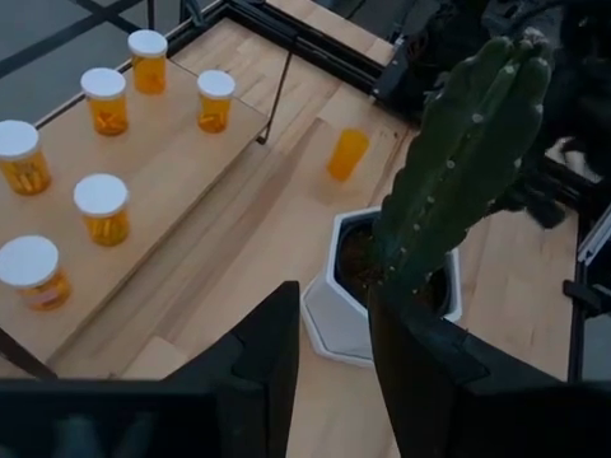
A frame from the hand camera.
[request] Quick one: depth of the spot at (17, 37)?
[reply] 1752 millimeters.
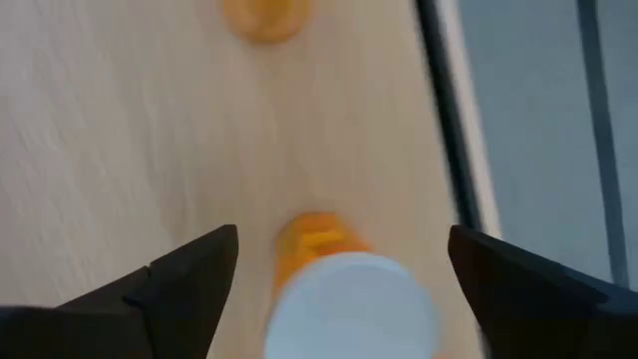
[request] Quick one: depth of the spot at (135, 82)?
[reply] 127 millimeters.
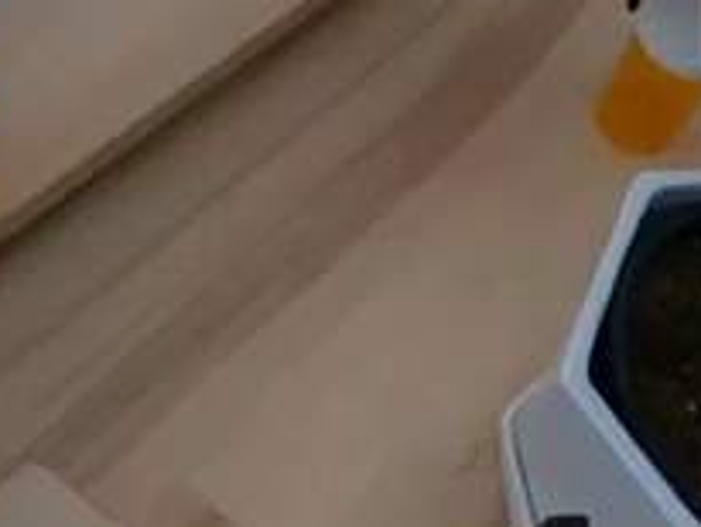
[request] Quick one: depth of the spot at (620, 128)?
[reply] 487 millimeters.
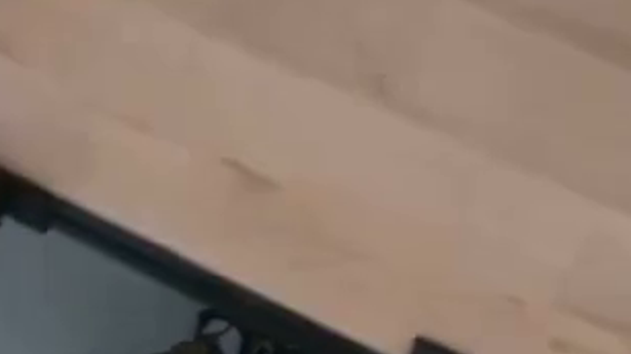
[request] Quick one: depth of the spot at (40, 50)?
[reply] 313 millimeters.
